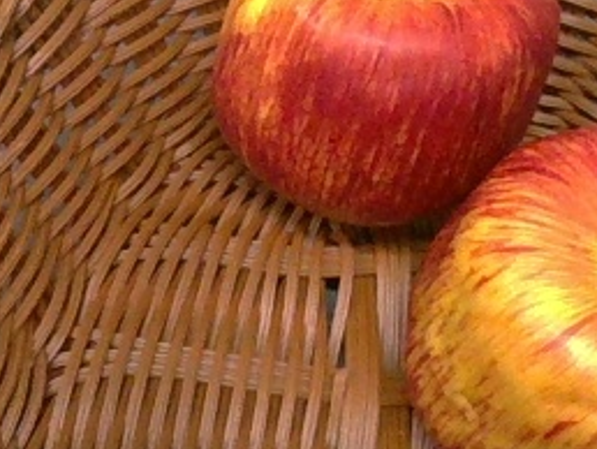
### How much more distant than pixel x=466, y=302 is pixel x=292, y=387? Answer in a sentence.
The gap is 4 centimetres.

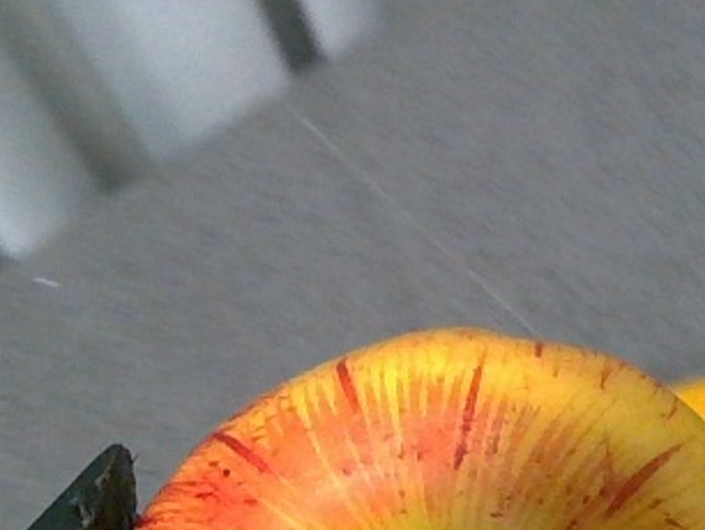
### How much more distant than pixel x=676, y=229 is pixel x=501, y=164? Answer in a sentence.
The gap is 5 centimetres.

